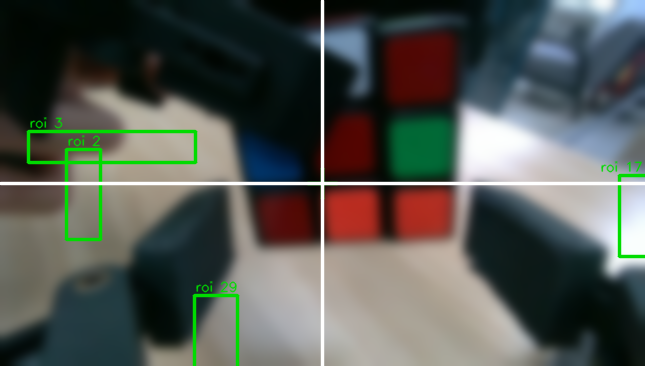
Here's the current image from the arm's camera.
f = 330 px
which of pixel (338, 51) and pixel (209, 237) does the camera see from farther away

pixel (209, 237)

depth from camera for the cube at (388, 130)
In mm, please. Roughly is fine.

around 66 mm

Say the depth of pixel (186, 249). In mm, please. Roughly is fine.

around 82 mm

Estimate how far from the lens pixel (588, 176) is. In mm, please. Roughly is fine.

around 364 mm

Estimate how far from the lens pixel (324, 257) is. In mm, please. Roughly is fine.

around 214 mm

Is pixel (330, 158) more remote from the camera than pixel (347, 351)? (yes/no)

no

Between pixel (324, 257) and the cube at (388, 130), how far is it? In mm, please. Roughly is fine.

around 159 mm

